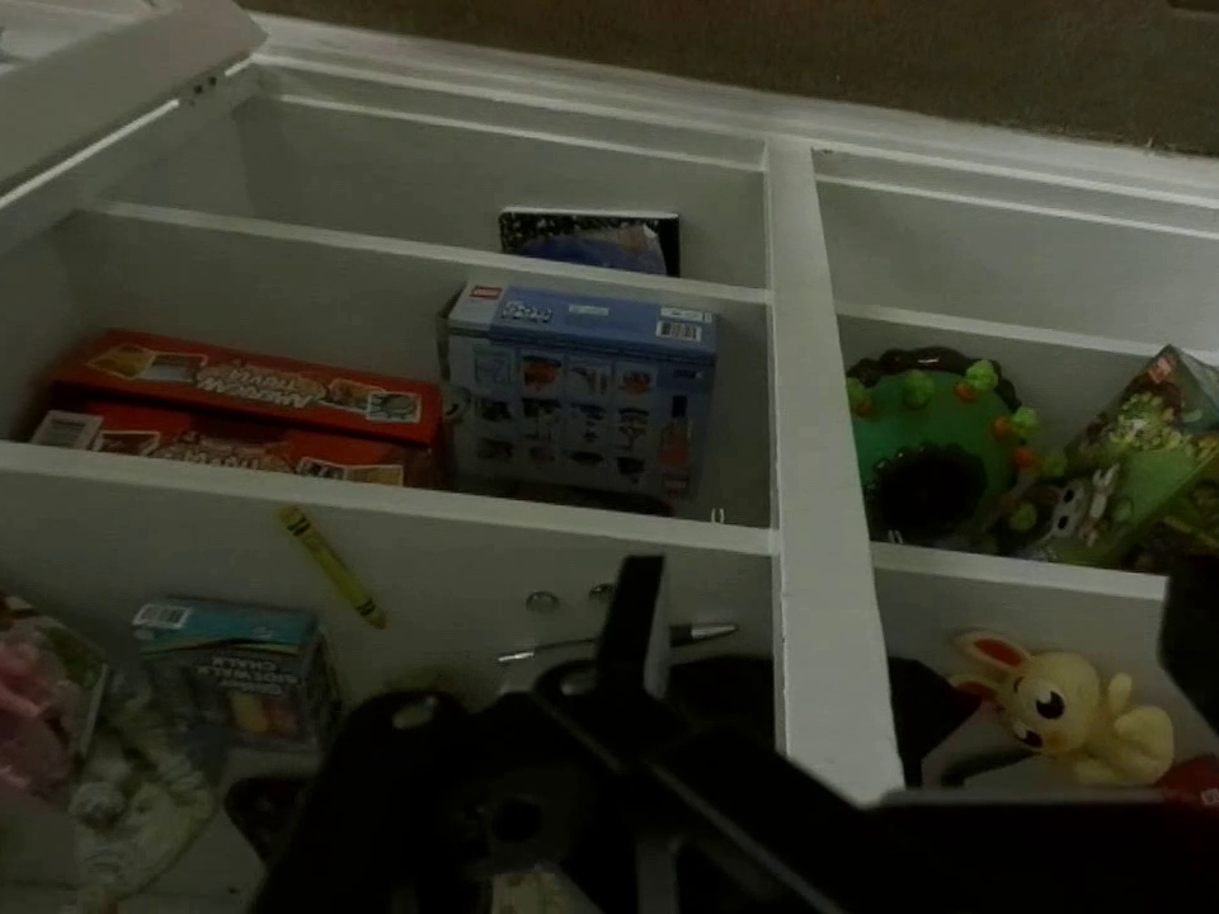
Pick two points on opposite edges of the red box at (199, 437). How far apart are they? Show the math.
Actual size ≈ 26.9 cm
Edge pixels: (43, 419), (430, 464)
Size in pixels = √((430 − 43)² + (464 − 419)²) = 390 px
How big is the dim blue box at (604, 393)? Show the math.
Actual size ≈ 19.1 cm
Edge pixels: (447, 375), (710, 406)
Size in pixels = √((710 − 447)² + (406 − 375)²) = 265 px
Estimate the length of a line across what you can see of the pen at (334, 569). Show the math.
Actual size ≈ 8.4 cm
Edge pixels: (284, 508), (382, 627)
Size in pixels = √((382 − 284)² + (627 − 508)²) = 154 px
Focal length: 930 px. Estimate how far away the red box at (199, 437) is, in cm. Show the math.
Distance from the camera = focal length × actual size ÷ size in pixels = 930 × 26.9 ÷ 390 = 64.1 cm
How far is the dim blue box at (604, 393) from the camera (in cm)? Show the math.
Distance from the camera = focal length × actual size ÷ size in pixels = 930 × 19.1 ÷ 265 = 67.0 cm
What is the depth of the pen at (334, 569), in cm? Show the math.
Distance from the camera = focal length × actual size ÷ size in pixels = 930 × 8.4 ÷ 154 = 50.7 cm
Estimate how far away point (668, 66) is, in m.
0.99
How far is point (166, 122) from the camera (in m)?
0.83
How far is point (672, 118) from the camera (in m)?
0.97
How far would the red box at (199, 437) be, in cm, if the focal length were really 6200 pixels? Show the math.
Distance from the camera = focal length × actual size ÷ size in pixels = 6200 × 26.9 ÷ 390 = 427.6 cm
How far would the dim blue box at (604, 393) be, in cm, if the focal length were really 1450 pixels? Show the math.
Distance from the camera = focal length × actual size ÷ size in pixels = 1450 × 19.1 ÷ 265 = 104.5 cm
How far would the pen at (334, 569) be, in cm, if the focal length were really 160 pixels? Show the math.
Distance from the camera = focal length × actual size ÷ size in pixels = 160 × 8.4 ÷ 154 = 8.7 cm
